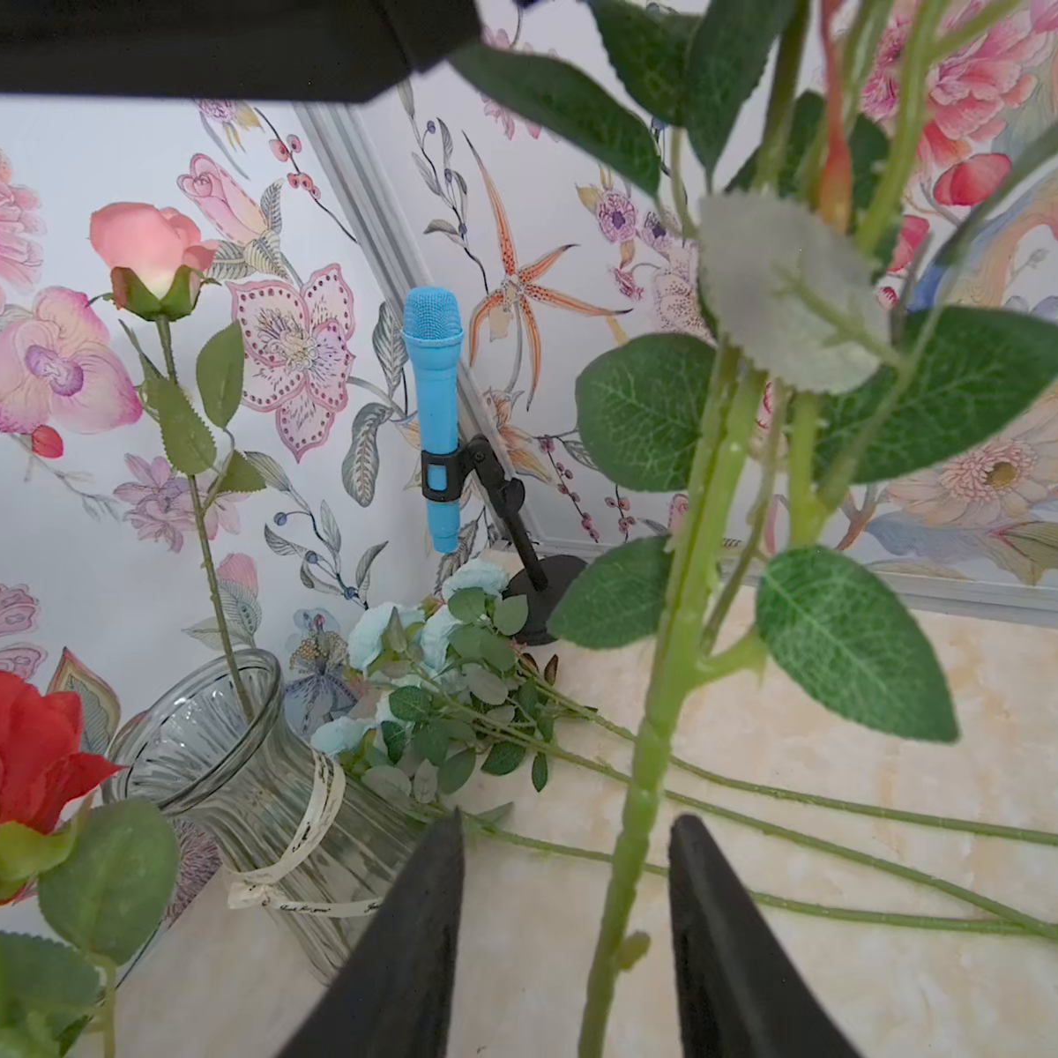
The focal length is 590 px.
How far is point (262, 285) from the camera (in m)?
0.538
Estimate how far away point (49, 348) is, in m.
0.420
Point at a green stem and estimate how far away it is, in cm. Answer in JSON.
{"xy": [995, 927], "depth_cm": 30.7}
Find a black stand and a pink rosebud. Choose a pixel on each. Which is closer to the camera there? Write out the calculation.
Black stand: at (543, 582), depth: about 61.3 cm
Pink rosebud: at (149, 240), depth: about 33.8 cm
Comparison: 33.8 < 61.3
Answer: pink rosebud
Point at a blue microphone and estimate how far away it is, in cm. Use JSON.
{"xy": [431, 332], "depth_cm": 46.3}
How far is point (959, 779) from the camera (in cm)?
36.7
